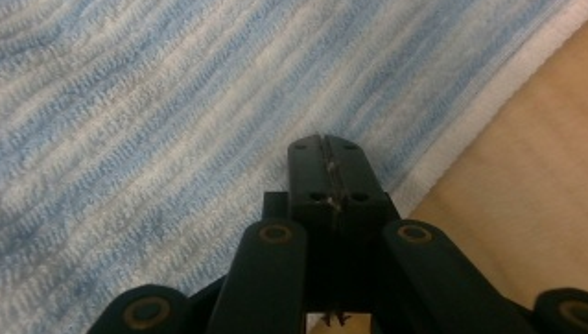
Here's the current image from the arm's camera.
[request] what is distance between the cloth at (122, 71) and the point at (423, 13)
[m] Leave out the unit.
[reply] 0.095
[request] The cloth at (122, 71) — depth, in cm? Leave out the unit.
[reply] 12.2
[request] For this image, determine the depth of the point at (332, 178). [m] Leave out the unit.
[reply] 0.088
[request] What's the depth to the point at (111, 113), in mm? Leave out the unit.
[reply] 122
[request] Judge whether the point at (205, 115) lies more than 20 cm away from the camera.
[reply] no
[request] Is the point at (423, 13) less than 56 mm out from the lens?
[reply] no
